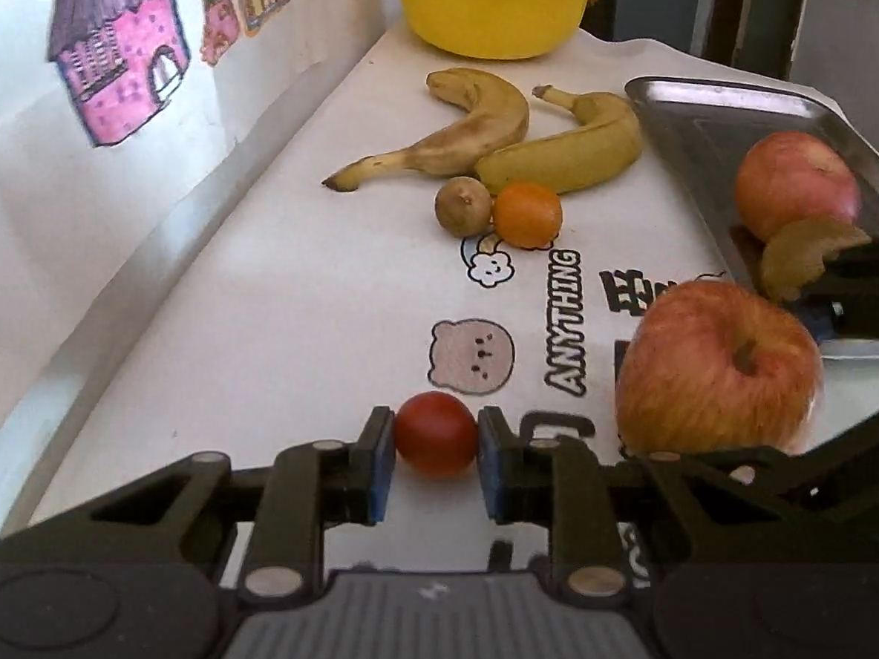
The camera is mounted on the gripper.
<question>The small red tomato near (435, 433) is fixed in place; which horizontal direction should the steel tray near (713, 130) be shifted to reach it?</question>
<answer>left</answer>
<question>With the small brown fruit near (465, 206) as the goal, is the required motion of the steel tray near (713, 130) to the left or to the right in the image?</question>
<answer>left</answer>
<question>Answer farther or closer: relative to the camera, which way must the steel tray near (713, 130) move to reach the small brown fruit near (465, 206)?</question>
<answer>closer</answer>
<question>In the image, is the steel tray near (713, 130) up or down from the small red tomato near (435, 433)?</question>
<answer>up</answer>
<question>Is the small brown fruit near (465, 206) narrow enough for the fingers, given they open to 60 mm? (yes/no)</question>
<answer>yes</answer>
